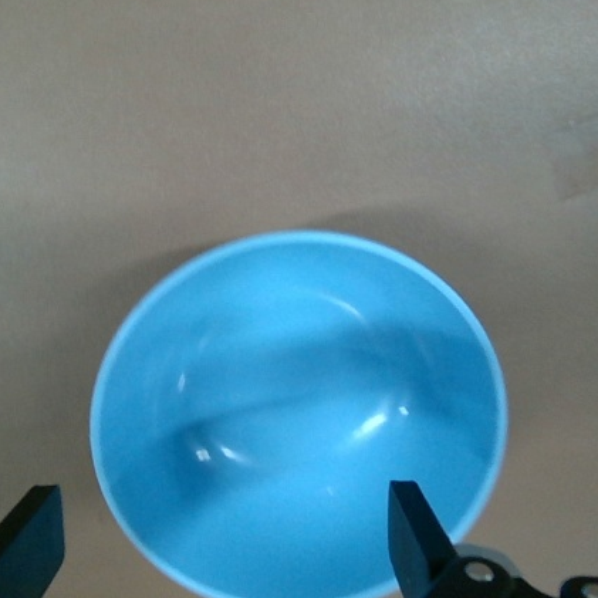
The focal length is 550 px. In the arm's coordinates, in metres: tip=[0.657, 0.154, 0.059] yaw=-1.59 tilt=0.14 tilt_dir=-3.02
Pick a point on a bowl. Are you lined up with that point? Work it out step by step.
Bowl: pixel (299, 419)
Going straight down, the gripper lands at: (234, 408)
Offset right in the picture: about 0.026 m
Offset up in the picture: about -0.006 m
Picture right, in the arm's axes = (cos(yaw), sin(yaw)) = (cos(-1.59), sin(-1.59)) = (-0.019, -1.000)
Picture up, in the arm's axes = (-sin(yaw), cos(yaw)) = (1.000, -0.019)
Move = offset right * picture right + offset up * picture up = 0.026 * (-0.019, -1.000) + (-0.006) * (1.000, -0.019) = (-0.006, -0.026) m
Target = tip + move = (0.657, 0.154) + (-0.006, -0.026) = (0.651, 0.128) m
Distance to move = sqrt((-0.006)^2 + (-0.026)^2) = 0.027 m
Lined up (within 0.02 m)? 0.027 >= 0.02, so no
